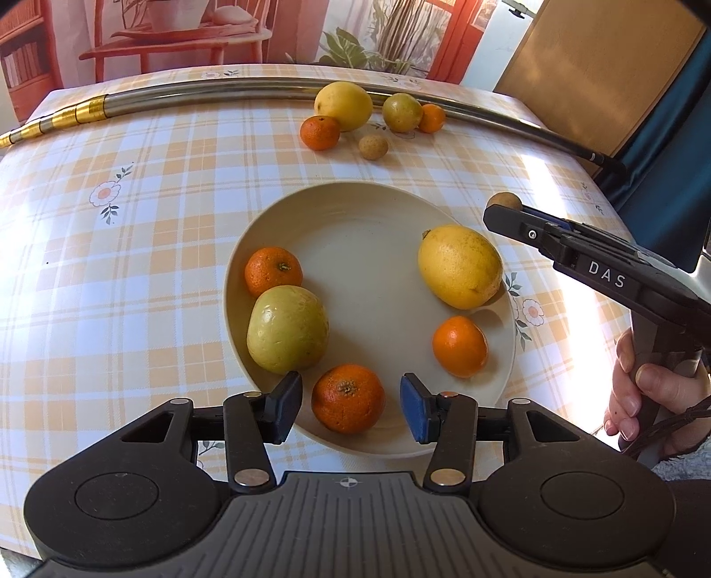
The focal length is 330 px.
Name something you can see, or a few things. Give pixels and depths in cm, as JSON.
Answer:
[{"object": "mandarin", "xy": [347, 398], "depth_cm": 15.4}]

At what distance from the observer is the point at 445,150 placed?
354 millimetres

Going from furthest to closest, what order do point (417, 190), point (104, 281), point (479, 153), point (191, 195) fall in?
point (479, 153) → point (417, 190) → point (191, 195) → point (104, 281)

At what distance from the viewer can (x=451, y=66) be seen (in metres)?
0.674

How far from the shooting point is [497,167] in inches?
14.45

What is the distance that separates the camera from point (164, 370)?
0.175 meters

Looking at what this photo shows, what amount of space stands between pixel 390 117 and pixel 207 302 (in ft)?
0.896

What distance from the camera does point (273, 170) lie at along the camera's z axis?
271 mm

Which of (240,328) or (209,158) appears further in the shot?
(209,158)

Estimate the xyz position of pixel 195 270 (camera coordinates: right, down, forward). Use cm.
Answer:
(-10.5, -2.0, 21.0)

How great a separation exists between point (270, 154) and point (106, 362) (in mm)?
223

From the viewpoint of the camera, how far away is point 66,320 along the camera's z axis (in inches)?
6.57

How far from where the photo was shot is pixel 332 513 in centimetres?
4.9

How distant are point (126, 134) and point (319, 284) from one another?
0.887ft

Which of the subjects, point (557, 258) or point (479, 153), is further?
point (479, 153)

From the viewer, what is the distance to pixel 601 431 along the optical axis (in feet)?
0.730

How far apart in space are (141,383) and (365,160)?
10.75 inches

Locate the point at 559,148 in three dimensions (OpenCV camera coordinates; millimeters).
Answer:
(383, -274, 468)
